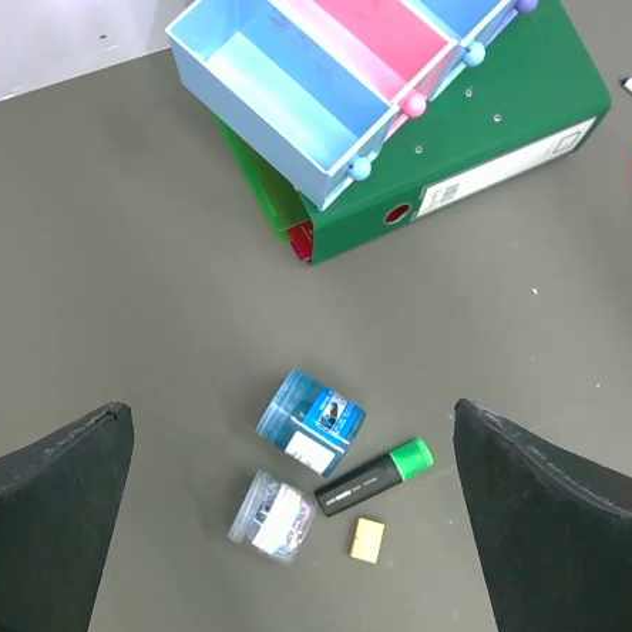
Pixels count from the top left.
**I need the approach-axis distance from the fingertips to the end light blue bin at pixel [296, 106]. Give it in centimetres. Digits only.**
37.0

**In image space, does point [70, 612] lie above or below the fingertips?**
below

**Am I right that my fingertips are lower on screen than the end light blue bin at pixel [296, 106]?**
yes

